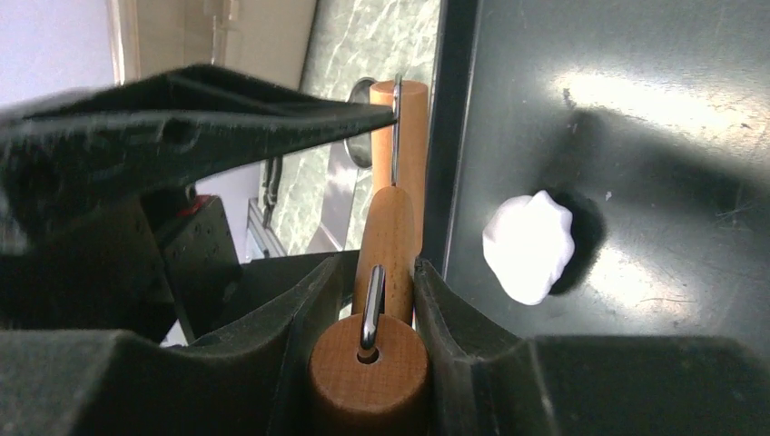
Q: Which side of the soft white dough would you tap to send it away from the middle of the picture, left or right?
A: left
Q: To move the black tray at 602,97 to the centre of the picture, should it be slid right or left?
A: left
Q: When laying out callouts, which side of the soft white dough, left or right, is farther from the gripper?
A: right
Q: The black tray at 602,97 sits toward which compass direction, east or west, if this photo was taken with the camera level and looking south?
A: west
